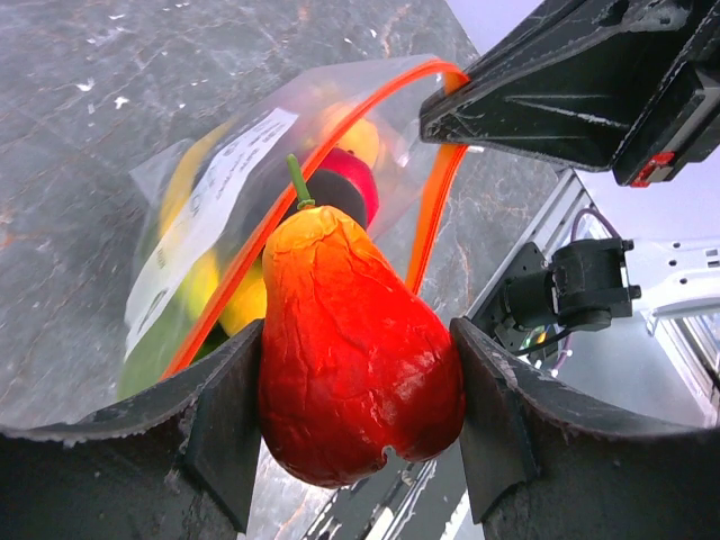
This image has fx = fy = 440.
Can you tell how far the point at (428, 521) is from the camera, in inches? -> 15.6
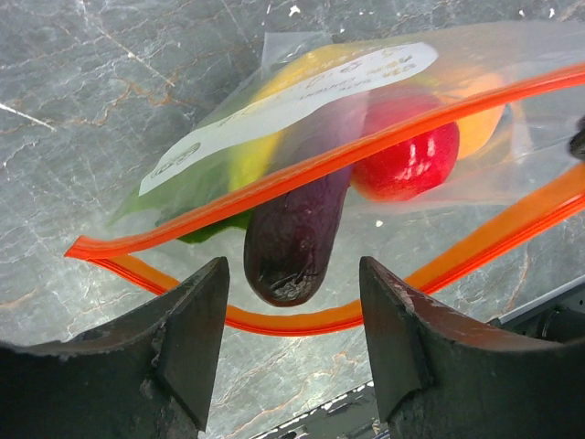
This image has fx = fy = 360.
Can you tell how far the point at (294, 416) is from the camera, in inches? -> 12.8
